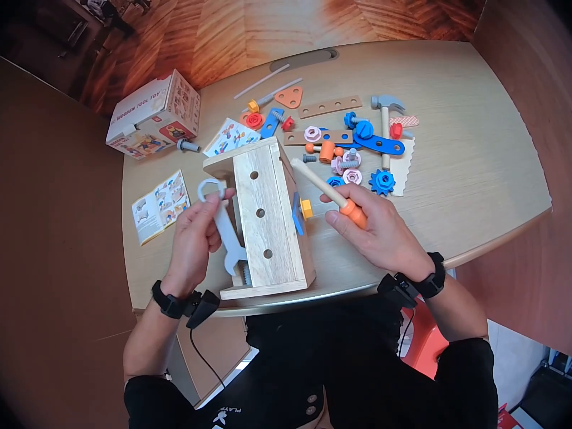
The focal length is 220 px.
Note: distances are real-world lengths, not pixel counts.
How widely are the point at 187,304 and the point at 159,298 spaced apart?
44 mm

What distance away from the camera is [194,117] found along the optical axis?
0.460 m

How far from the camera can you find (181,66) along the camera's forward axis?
0.391 m

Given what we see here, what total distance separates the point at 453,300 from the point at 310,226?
0.269 metres

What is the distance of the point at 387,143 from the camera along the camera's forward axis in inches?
14.16

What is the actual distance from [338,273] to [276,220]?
0.542 feet

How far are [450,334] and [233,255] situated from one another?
1.208ft

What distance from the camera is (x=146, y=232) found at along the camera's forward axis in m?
0.464

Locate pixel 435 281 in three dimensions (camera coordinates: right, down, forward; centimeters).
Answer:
(18.3, 8.2, 21.5)

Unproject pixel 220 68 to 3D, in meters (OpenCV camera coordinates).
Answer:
(-0.166, -0.372, 0.453)

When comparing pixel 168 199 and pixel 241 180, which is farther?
pixel 168 199

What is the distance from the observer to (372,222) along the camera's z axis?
0.236 m

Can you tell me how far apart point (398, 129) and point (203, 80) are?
1.587 feet

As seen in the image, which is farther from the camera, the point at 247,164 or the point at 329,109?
the point at 329,109

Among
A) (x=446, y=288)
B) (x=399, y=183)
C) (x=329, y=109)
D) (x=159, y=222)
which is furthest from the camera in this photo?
(x=159, y=222)

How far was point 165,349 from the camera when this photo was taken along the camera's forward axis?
10.18 inches

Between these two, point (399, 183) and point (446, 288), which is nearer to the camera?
point (446, 288)

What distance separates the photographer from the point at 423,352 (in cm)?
54.3

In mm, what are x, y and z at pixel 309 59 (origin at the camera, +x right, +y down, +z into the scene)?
(60, -386, 443)

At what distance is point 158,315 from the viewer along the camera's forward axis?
0.247 m

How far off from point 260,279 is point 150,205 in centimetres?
37.9

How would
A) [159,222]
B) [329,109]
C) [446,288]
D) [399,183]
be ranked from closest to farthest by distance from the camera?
[446,288] < [399,183] < [329,109] < [159,222]

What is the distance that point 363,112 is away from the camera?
1.308 ft
